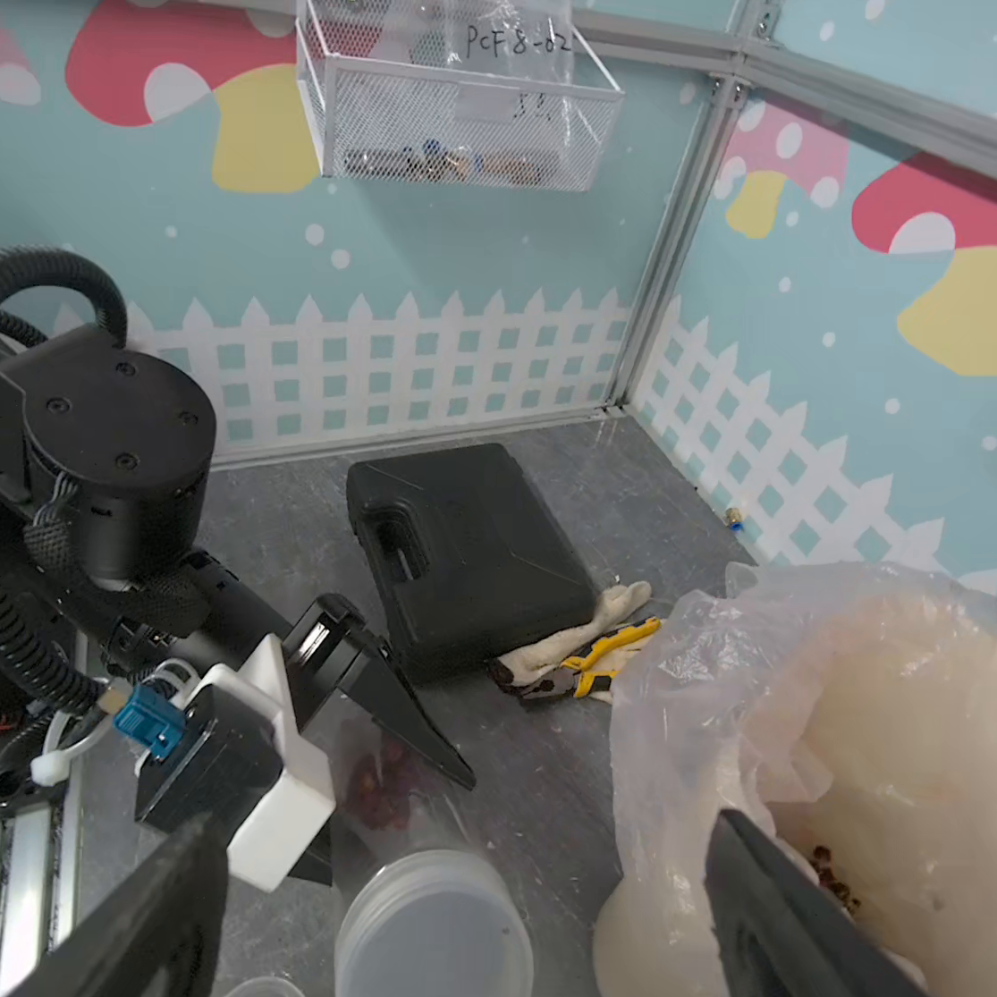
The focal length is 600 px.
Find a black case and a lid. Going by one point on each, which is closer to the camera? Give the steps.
Black case: at (475, 564), depth ~ 56.7 cm
Lid: at (433, 948), depth ~ 16.5 cm
Comparison: 16.5 < 56.7
Closer: lid
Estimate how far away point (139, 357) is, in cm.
21.5
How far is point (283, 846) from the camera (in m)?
0.17
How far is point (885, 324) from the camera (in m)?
0.60
